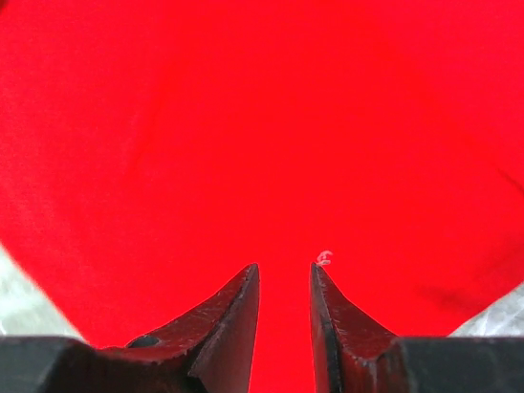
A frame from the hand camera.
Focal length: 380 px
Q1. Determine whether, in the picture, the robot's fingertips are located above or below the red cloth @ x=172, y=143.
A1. below

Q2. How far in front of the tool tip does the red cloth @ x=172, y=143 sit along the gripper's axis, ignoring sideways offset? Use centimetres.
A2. 11 cm

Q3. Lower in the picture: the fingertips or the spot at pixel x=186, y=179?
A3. the fingertips

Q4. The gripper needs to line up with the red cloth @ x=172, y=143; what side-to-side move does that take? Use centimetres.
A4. left by 7 cm

